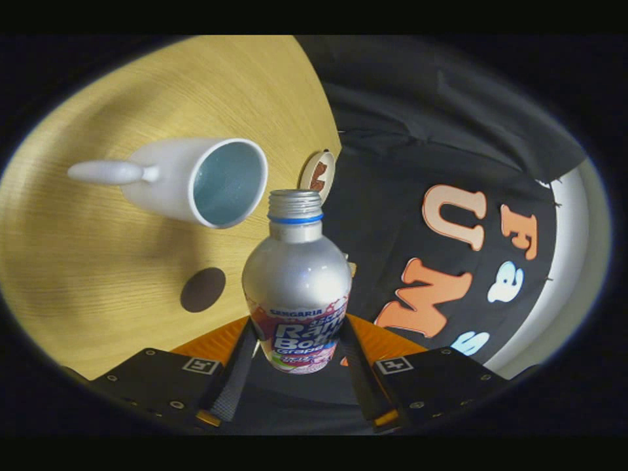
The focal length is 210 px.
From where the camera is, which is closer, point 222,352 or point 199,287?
point 222,352

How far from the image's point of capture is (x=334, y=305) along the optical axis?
11.0 cm

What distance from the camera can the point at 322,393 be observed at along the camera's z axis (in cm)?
66.3

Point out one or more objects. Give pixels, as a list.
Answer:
- wooden tabletop (85, 288)
- cup (196, 181)

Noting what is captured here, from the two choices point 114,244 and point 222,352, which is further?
point 114,244

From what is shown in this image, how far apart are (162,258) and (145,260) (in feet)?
0.089

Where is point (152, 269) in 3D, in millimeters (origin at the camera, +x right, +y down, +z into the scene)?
(-201, 49, 202)

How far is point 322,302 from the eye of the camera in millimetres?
104

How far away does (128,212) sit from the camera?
151mm

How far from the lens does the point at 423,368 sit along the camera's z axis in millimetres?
64

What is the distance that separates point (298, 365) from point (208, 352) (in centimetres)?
7.4

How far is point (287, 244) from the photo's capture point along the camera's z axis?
0.348 ft

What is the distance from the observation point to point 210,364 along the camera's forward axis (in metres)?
0.067

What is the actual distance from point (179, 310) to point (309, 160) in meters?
0.514

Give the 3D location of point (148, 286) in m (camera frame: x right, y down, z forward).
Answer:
(-0.209, 0.076, 0.200)

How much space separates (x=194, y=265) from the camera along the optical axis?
0.918 feet

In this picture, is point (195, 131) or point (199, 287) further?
point (199, 287)

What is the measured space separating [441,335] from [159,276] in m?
0.964
